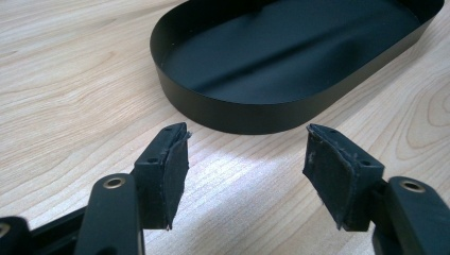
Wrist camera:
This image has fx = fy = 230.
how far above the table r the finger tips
I'd estimate 31 mm.

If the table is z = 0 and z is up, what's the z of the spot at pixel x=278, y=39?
It's 0 mm up.

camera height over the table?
It's 127 mm up.

